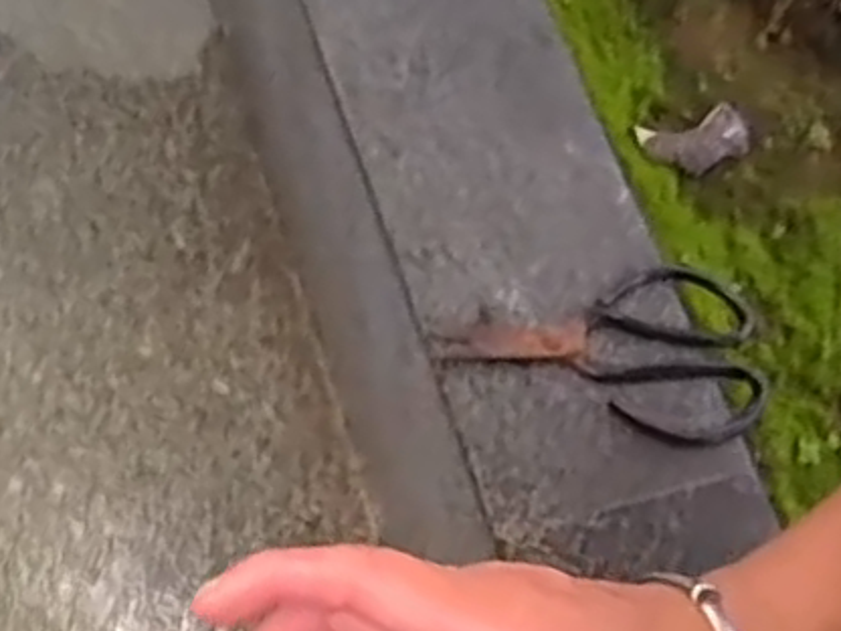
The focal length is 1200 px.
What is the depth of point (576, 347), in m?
0.661
